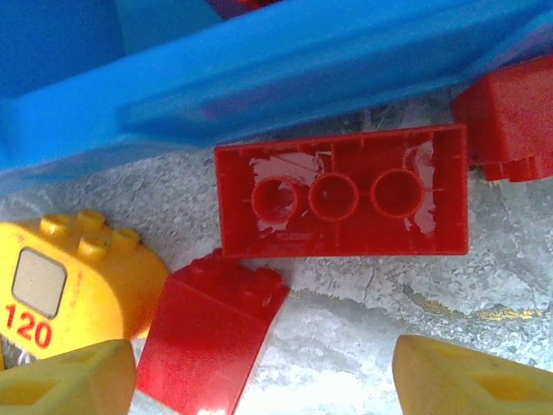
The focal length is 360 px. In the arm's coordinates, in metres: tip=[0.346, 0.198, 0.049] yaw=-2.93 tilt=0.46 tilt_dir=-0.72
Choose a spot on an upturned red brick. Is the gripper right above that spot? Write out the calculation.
Upturned red brick: at (342, 202)
Going straight down, the gripper lands at: (267, 352)
Offset right in the picture ≈ 0.020 m
Offset up in the picture ≈ 0.039 m
Picture right, in the arm's axes = (cos(yaw), sin(yaw)) = (cos(-2.93), sin(-2.93)) = (-0.978, -0.210)
Picture up, in the arm's axes = (-sin(yaw), cos(yaw)) = (0.210, -0.978)
Move = offset right × picture right + offset up × picture up = 0.020 × (-0.978, -0.210) + 0.039 × (0.210, -0.978) = (-0.011, -0.042) m
New position = tip + move = (0.346, 0.198) + (-0.011, -0.042) = (0.335, 0.156) m
Distance to move = √((-0.011)² + (-0.042)²) = 0.043 m
Lined up (within 0.02 m)? 0.043 ≥ 0.02, so no
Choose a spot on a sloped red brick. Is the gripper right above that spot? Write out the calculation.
Sloped red brick: at (206, 340)
Going straight down, the gripper lands at: (267, 352)
Offset right in the picture ≈ -0.017 m
Offset up in the picture ≈ 0.003 m
Picture right, in the arm's axes = (cos(yaw), sin(yaw)) = (cos(-2.93), sin(-2.93)) = (-0.978, -0.210)
Picture up, in the arm's axes = (-sin(yaw), cos(yaw)) = (0.210, -0.978)
Move = offset right × picture right + offset up × picture up = -0.017 × (-0.978, -0.210) + 0.003 × (0.210, -0.978) = (0.017, 0.001) m
New position = tip + move = (0.346, 0.198) + (0.017, 0.001) = (0.363, 0.199) m
Distance to move = √(0.017² + 0.001²) = 0.017 m
Lined up (within 0.02 m)? 0.017 < 0.02, so yes
